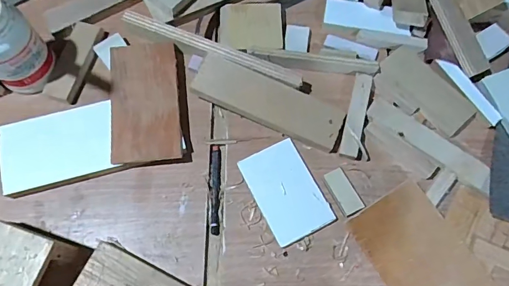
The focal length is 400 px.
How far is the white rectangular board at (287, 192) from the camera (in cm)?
51.2
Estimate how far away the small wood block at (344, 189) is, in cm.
51.1
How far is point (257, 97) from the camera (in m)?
0.520
